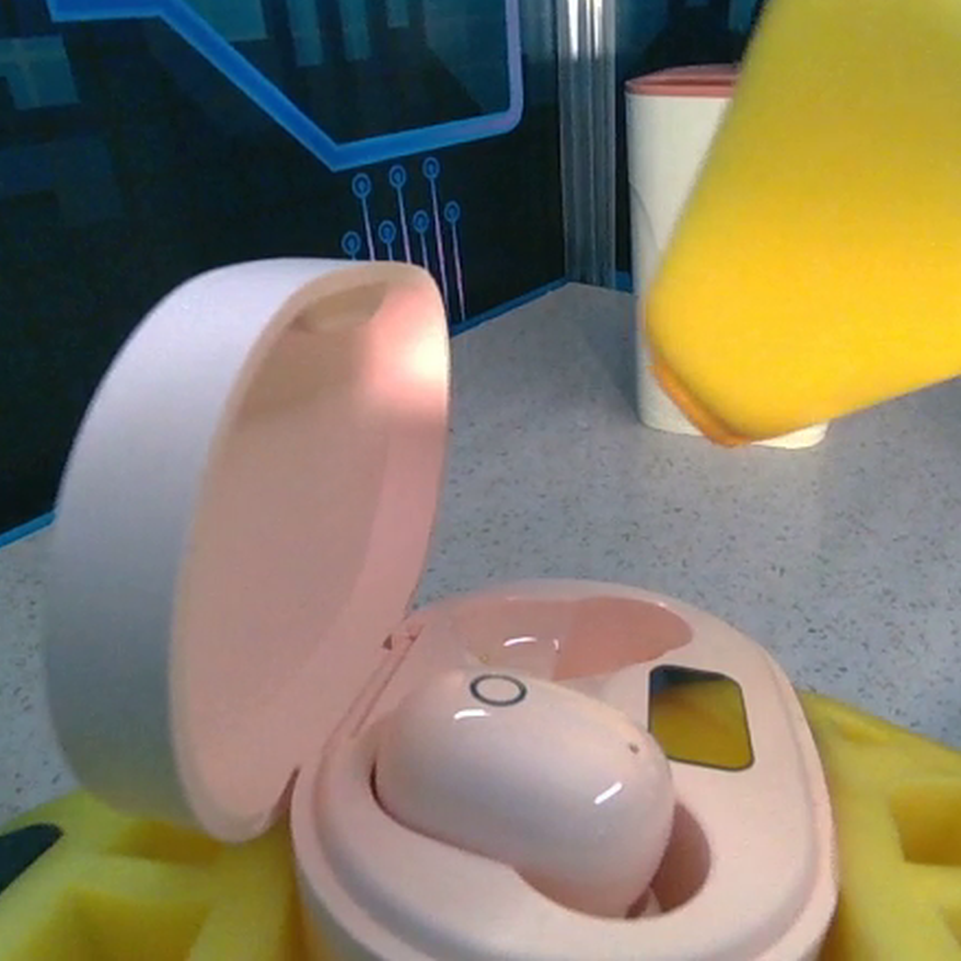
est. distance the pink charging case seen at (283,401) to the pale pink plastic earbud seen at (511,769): 0.03 metres
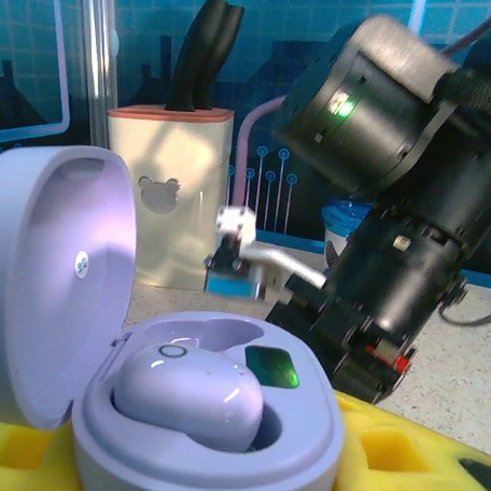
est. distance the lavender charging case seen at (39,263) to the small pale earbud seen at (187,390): 0.03 metres
